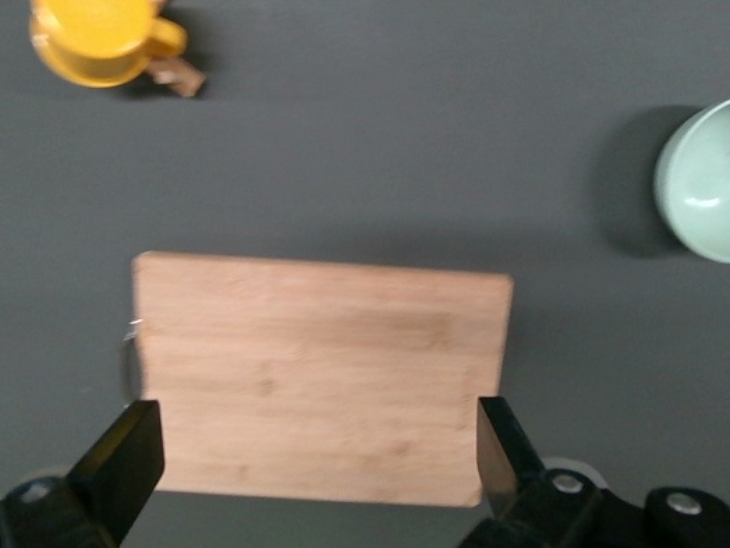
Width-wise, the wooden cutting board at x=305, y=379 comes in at thirteen inches.
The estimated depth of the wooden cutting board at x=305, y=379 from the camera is twenty inches.
